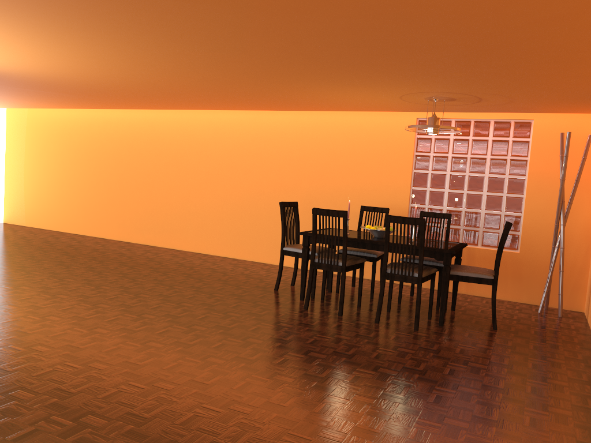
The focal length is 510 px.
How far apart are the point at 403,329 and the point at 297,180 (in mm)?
2599

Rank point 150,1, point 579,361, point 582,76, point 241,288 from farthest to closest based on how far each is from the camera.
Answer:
point 241,288
point 579,361
point 582,76
point 150,1

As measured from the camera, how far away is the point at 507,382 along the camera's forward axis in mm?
2762

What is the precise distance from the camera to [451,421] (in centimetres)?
224

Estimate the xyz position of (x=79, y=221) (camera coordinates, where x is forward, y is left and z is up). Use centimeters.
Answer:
(730, 307, 0)

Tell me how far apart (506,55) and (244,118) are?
386 cm

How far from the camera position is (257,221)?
19.8 feet

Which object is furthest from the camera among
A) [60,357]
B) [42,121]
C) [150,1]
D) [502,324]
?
[42,121]

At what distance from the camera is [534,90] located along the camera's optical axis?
11.3 feet

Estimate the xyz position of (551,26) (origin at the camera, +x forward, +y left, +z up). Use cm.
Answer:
(212, -106, 81)

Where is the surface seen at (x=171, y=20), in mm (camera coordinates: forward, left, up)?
(2435, 592, 957)

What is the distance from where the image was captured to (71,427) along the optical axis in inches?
77.1

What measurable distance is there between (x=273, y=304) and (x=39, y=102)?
4.27 metres

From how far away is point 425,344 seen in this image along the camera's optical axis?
10.9 feet

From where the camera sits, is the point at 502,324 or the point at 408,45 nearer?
the point at 408,45

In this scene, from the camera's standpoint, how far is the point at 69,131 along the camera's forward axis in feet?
24.0

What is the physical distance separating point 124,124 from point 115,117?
188mm

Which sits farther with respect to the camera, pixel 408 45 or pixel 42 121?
pixel 42 121

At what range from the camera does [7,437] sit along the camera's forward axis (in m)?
1.85

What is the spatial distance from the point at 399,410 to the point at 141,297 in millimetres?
2380

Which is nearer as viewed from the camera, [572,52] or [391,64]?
[572,52]

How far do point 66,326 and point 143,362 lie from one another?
0.81m

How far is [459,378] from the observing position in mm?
2771
